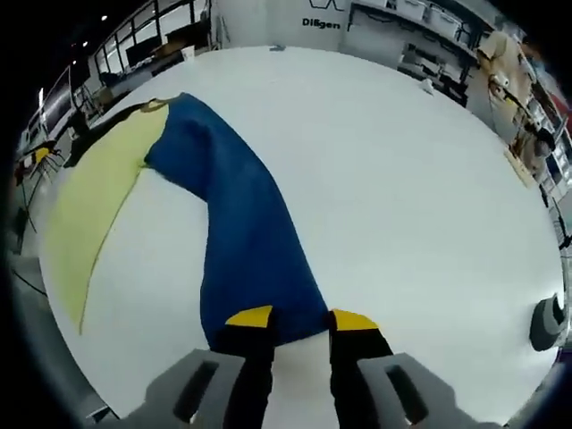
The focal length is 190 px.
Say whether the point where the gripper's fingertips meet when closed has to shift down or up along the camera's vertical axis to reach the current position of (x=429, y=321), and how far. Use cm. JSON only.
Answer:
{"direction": "down", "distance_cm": 4.1}

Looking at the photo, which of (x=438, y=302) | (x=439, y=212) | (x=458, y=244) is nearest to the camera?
(x=438, y=302)

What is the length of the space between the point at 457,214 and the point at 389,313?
0.638 ft

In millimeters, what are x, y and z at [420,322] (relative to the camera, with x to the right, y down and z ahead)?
(119, 94, 134)

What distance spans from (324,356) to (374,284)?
7.7cm

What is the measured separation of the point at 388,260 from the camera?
0.168 m

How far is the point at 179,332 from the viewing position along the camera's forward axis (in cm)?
12.2

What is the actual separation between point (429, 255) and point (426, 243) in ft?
0.049

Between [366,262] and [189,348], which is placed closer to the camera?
[189,348]

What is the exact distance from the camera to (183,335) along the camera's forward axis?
0.122 metres

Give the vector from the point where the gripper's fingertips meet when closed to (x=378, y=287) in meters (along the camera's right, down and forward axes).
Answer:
(0.064, 0.003, 0.026)

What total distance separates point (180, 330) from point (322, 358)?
123mm

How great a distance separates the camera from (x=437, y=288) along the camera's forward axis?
151 mm

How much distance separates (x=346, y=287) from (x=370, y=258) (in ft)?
0.125

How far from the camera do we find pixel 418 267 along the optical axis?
0.538 ft

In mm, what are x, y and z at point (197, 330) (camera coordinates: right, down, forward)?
(-85, 91, 126)

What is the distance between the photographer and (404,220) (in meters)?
0.194

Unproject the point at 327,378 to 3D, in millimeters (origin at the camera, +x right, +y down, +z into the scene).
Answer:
(25, 123, 112)

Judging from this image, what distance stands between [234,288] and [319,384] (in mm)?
104

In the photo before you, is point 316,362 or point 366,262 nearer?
point 316,362

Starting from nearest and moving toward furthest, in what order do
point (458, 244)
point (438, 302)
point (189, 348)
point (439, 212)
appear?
point (189, 348)
point (438, 302)
point (458, 244)
point (439, 212)

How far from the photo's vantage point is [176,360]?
0.353 feet

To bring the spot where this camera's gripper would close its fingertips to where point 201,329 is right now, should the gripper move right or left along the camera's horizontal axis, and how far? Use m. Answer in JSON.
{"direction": "left", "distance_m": 0.092}

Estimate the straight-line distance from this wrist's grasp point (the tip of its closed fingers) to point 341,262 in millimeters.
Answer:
53

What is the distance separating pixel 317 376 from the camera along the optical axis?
11.3cm

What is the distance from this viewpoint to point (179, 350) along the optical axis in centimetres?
11.3

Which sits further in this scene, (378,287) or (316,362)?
(378,287)
